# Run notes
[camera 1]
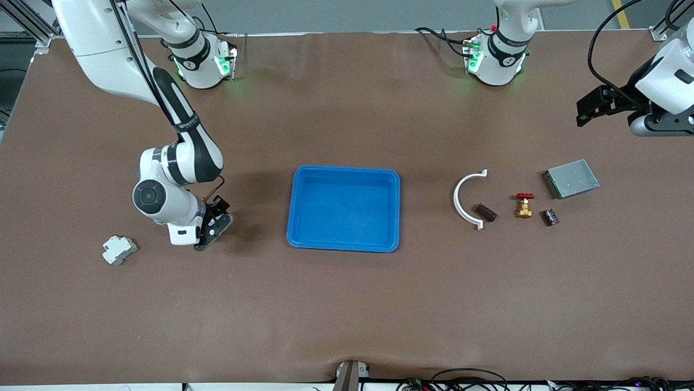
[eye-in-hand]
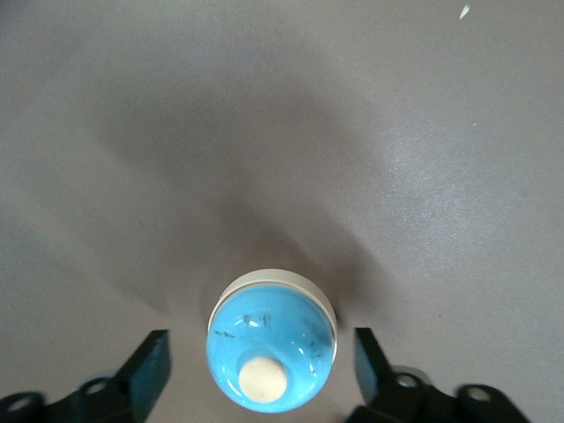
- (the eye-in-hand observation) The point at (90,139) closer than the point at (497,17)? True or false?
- False
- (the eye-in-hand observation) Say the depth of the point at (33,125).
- Estimated at 0.168m.
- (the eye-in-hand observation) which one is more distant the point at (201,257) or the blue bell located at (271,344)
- The point at (201,257), it's more distant.
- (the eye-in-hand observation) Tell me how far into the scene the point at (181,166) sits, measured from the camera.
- Its depth is about 0.165m.
